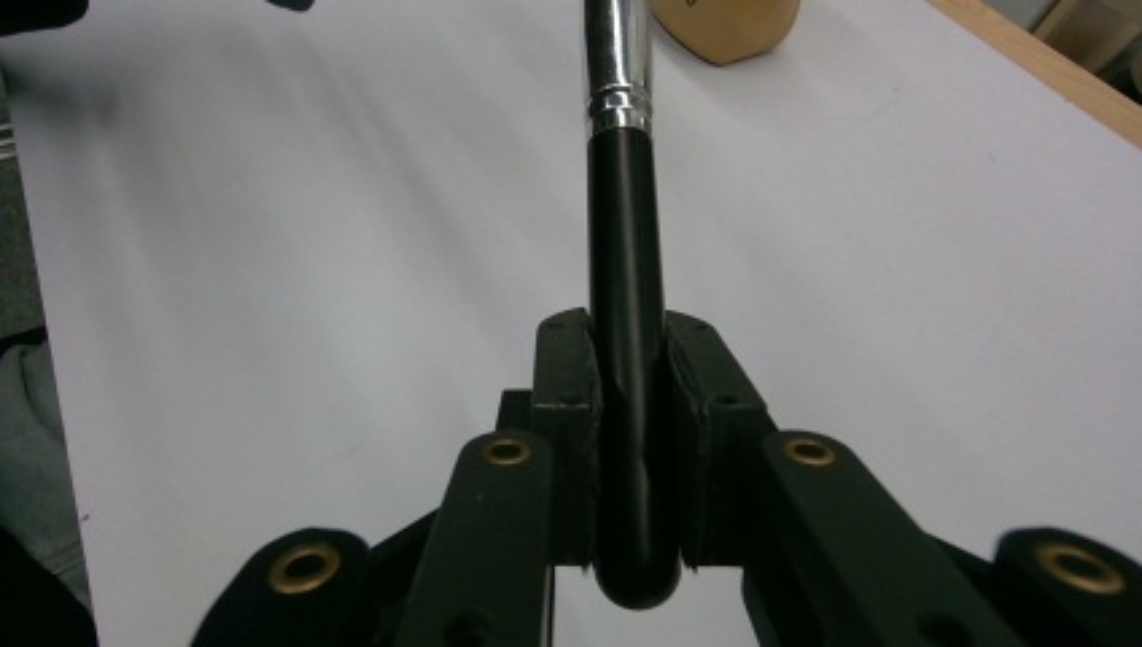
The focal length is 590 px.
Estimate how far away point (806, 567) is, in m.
0.053
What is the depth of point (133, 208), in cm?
22.4
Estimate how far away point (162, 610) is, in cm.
15.6
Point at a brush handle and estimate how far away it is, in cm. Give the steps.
Location: (626, 308)
Endpoints: (626, 127), (638, 607)
Size in pixels = sqrt((638 - 626)^2 + (607 - 127)^2) = 480 px
Physical size ≈ 6.9 cm
Distance from the camera = focal length * physical size / size in pixels = 590 * 6.9 / 480 = 8.5 cm
